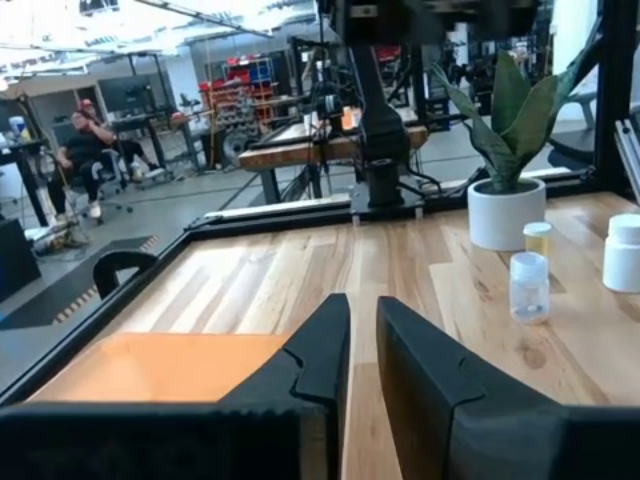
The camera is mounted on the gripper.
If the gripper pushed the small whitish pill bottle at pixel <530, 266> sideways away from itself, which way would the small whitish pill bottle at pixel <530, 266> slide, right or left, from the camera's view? right
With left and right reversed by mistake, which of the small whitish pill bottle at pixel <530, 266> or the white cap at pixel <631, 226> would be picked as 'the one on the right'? the small whitish pill bottle
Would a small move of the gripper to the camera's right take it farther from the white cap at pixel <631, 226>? no
